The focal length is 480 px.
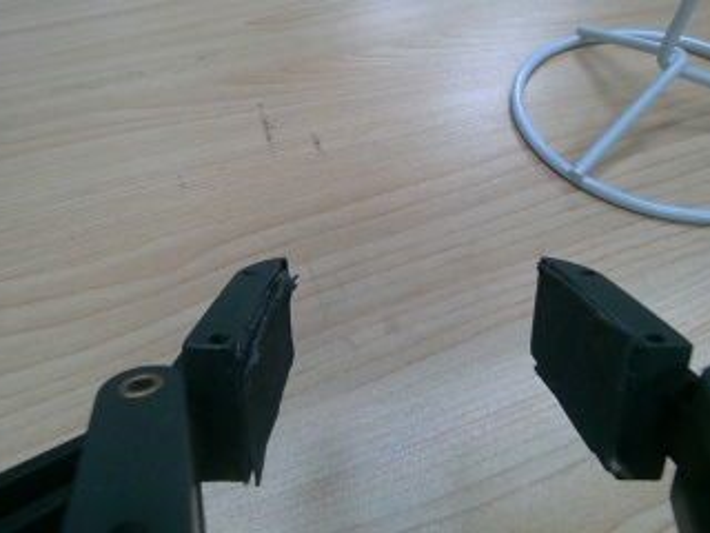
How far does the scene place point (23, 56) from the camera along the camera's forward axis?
0.269 meters

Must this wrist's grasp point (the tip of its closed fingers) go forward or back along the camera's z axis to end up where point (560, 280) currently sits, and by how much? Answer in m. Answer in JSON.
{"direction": "back", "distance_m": 0.022}

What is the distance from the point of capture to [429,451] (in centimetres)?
14.1

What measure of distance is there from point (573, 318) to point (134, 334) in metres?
0.142

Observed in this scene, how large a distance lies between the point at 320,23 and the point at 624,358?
0.880 feet

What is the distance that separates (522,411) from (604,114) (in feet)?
0.516

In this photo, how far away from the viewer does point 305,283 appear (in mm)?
177

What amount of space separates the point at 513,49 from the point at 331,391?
8.36 inches

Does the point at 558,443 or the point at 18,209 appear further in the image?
the point at 18,209

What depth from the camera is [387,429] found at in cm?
14.6

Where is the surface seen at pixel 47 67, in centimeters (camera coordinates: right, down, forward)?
(-16.8, -10.8, 26.2)

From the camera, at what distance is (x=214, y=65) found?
10.19 inches

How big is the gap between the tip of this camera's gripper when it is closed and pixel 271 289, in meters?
0.035

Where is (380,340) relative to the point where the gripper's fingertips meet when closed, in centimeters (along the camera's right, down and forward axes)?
(-0.4, 1.9, 5.0)

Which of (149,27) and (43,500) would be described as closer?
(43,500)

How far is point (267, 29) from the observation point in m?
0.278

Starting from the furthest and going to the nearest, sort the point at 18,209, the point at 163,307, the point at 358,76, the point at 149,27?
the point at 149,27
the point at 358,76
the point at 18,209
the point at 163,307

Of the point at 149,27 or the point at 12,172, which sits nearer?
the point at 12,172

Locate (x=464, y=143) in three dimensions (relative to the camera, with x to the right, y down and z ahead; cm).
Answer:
(5.0, -5.6, 21.8)

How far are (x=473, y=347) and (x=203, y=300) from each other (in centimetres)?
9.7

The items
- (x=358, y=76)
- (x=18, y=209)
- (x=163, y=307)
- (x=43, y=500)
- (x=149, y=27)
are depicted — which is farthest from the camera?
(x=149, y=27)

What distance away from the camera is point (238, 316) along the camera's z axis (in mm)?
79

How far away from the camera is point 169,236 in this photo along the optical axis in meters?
0.192

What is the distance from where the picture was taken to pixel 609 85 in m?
0.239

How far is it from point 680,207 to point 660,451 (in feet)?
0.510

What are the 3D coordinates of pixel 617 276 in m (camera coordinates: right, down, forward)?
(0.097, 0.004, 0.174)

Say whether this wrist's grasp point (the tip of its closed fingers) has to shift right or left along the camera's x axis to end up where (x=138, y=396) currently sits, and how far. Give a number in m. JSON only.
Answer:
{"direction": "left", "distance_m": 0.041}
